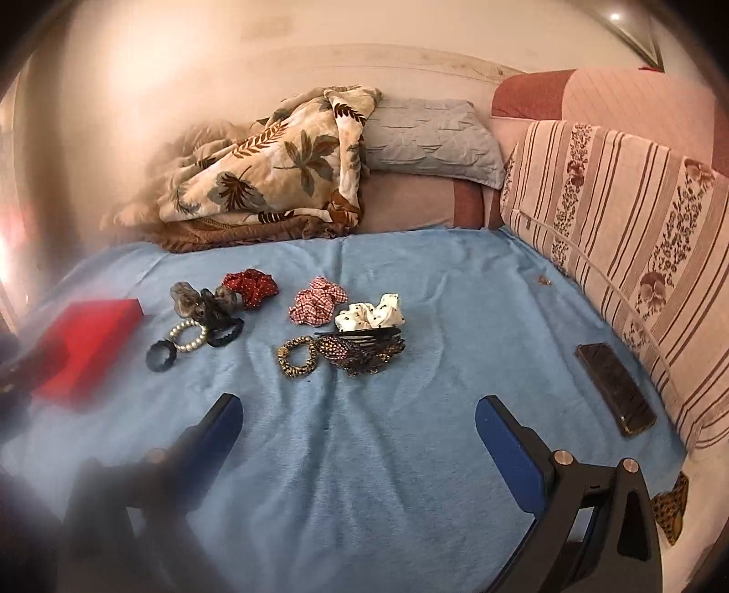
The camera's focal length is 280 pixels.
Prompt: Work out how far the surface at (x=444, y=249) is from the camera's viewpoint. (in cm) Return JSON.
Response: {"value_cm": 57.2}

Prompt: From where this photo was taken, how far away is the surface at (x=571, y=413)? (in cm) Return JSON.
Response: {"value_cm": 23.6}

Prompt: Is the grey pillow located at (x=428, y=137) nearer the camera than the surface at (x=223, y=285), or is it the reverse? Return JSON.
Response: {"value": "surface at (x=223, y=285)"}

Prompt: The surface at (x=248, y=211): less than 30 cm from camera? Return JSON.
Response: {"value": false}

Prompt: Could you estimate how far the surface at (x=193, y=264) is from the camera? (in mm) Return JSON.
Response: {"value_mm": 555}

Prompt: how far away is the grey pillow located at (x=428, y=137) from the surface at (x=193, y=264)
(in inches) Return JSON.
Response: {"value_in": 25.0}

